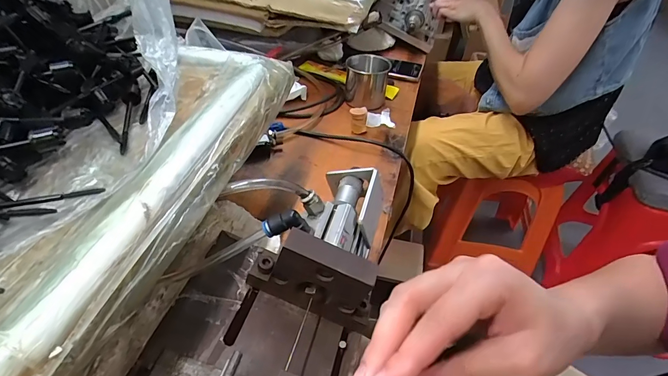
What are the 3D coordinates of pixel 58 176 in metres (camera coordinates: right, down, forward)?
(-0.195, -0.008, 0.256)

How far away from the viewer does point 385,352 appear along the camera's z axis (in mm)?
176

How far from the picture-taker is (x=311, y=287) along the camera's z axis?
27.6cm

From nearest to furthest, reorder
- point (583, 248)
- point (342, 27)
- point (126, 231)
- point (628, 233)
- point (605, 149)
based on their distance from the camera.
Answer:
point (126, 231) < point (342, 27) < point (628, 233) < point (583, 248) < point (605, 149)

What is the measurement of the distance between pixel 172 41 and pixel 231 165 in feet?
0.42

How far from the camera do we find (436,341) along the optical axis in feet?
0.56

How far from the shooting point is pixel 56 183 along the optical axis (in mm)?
252

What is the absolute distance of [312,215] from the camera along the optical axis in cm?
30.3

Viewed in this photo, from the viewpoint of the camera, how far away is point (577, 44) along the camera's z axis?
2.118 ft

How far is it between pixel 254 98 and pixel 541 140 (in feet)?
2.27

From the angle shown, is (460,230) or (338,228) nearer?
(338,228)

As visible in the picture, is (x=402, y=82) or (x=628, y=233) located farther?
(x=628, y=233)

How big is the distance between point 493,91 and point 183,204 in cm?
74.0

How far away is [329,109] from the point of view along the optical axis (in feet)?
1.99

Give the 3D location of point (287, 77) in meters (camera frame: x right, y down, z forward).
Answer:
(-0.049, -0.118, 0.387)

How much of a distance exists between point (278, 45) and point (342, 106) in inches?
8.09

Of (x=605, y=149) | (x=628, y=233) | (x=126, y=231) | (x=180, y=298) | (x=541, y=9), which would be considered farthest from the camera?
(x=605, y=149)

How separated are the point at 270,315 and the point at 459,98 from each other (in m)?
1.00

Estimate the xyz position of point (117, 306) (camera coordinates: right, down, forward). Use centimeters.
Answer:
(-11.3, 6.2, 19.0)

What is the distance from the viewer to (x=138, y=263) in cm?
20.2

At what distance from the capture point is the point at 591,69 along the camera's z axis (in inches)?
27.16

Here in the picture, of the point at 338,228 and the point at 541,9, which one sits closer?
the point at 338,228

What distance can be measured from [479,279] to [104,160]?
26.5cm
